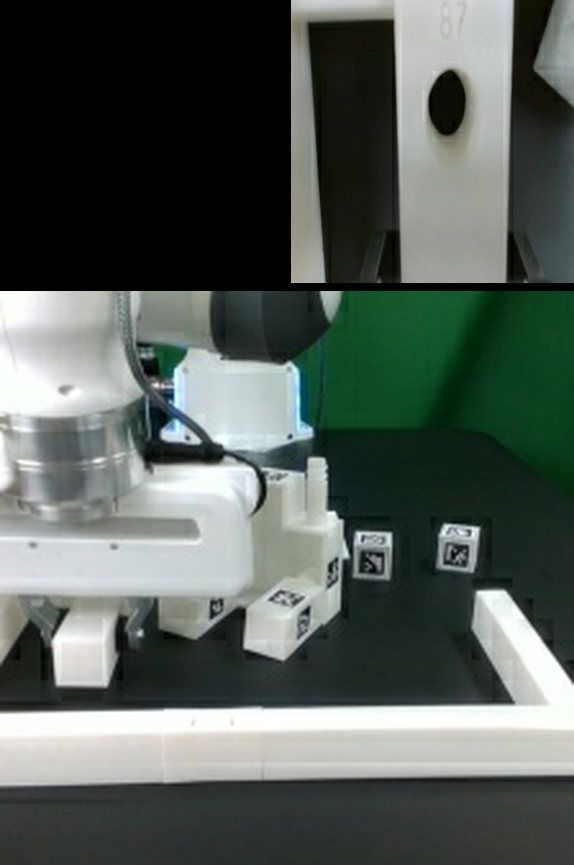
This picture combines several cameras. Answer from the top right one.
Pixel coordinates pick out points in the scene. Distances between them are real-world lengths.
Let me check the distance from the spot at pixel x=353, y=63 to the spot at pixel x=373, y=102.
1.3 cm
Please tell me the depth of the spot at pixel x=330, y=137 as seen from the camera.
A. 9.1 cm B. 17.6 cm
A
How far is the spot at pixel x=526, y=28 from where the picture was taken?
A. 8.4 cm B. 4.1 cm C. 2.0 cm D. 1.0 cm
A
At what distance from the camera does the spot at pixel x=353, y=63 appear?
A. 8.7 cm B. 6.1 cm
A
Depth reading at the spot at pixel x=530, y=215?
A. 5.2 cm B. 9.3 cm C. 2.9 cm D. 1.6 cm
B
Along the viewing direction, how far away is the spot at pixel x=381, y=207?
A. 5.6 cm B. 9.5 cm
B
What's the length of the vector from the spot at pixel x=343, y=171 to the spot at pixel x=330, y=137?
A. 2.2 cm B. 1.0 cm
B
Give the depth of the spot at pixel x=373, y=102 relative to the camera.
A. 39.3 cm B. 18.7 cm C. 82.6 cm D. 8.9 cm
D
